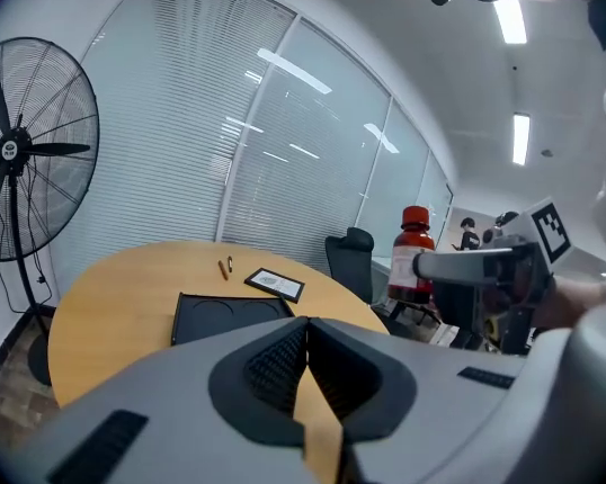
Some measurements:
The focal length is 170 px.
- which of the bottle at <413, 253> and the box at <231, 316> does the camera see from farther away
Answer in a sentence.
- The box is deeper.
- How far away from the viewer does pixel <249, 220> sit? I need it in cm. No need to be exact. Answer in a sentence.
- Pixel <249, 220> sits about 102 centimeters away.
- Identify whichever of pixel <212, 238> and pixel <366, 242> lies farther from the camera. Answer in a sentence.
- The farther one is pixel <366, 242>.
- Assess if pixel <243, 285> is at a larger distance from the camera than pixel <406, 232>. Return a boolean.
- true
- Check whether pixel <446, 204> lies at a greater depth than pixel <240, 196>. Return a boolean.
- true
